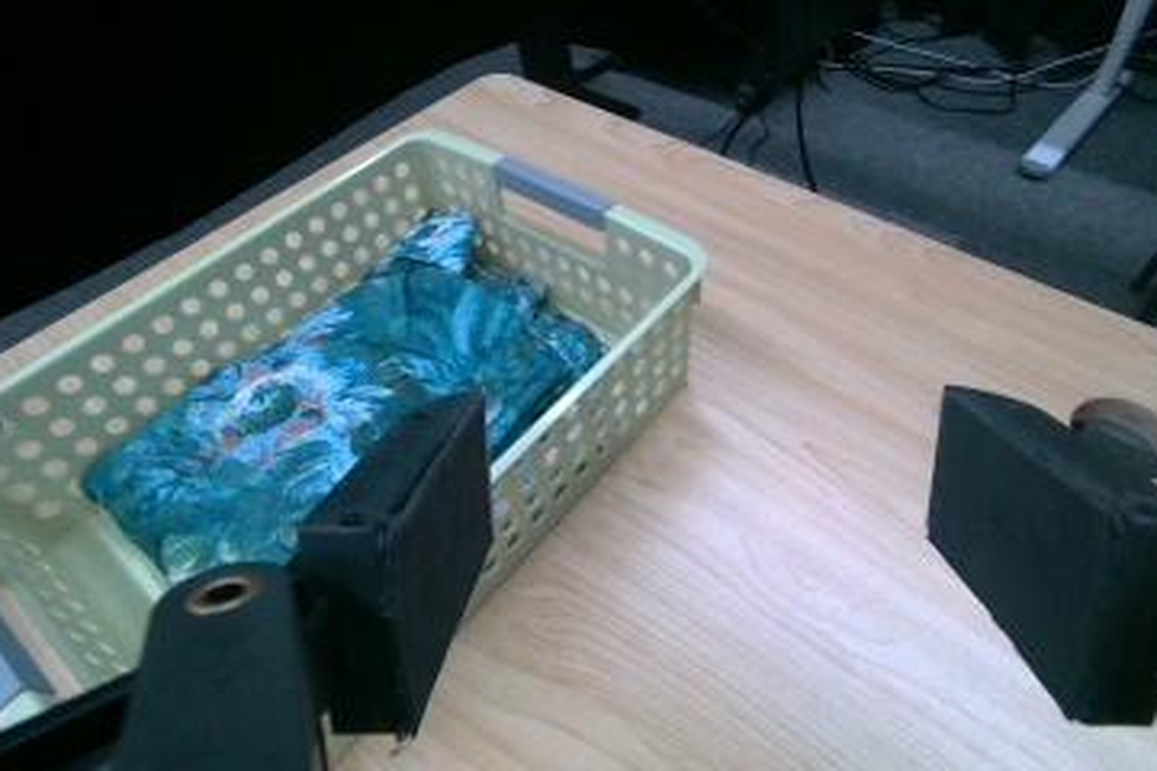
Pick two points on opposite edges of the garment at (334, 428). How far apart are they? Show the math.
Actual span ≈ 22.7 cm
Opposite edges: (154, 560), (533, 283)
Span in pixels = √((533 - 154)² + (560 - 283)²) = 469 px
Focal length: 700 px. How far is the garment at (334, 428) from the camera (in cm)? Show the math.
Depth = focal length · actual span / span in pixels = 700 · 22.7 / 469 = 33.9 cm
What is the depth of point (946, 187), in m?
1.522
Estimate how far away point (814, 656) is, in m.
0.288
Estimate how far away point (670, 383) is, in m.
0.359
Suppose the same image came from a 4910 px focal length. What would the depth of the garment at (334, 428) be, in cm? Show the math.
Depth = focal length · actual span / span in pixels = 4910 · 22.7 / 469 = 237.6 cm
